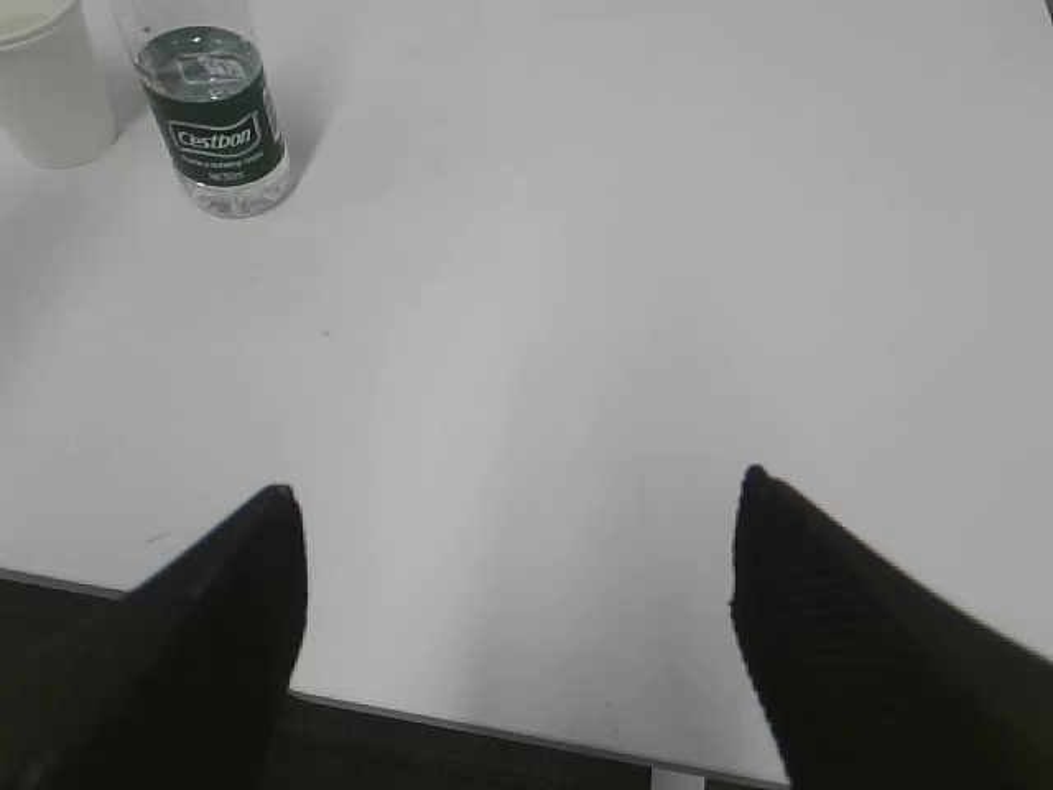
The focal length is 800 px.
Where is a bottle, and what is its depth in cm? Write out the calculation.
Location: (213, 111)
Edge pixels: (155, 116), (267, 84)
Apparent span = √((267 − 155)² + (116 − 84)²) = 116 px
True span ≈ 5.5 cm
Distance = focal length × true span / apparent span = 800 × 5.5 / 116 = 37.9 cm
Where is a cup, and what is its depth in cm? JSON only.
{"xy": [50, 79], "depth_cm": 41.7}
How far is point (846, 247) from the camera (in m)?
0.47
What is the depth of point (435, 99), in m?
0.52
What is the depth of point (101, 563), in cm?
33.4
